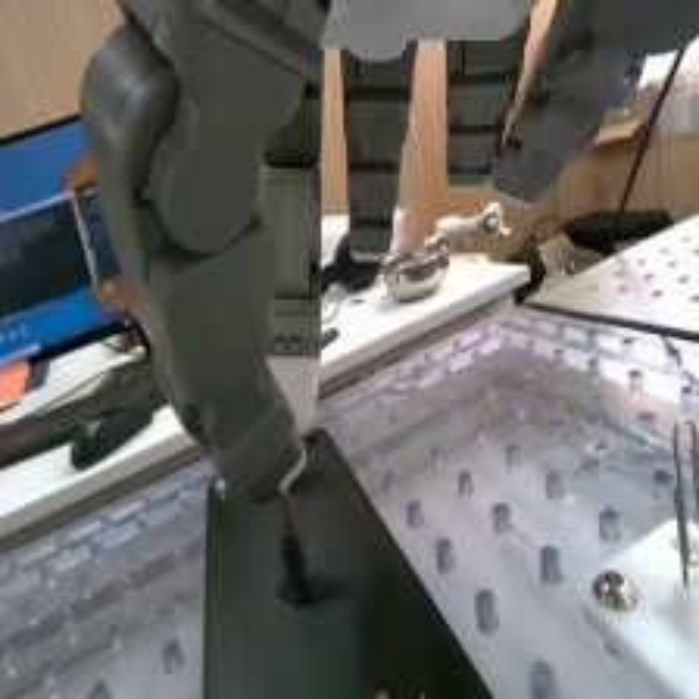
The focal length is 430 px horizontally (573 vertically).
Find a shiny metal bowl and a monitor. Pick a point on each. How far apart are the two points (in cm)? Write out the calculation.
Shiny metal bowl: at (410, 276), depth ≈ 70.2 cm
Monitor: at (60, 288), depth ≈ 82.8 cm
Difference in the image plane ≈ 66.5 cm
Depth difference = 82.8 - 70.2 = 12.6 cm
Distance = √(difference in the image plane² + depth difference²) = √(66.5² + 12.6²) = 67.7 cm
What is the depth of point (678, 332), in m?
0.23
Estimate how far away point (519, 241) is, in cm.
302.7
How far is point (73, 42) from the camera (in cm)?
215.9
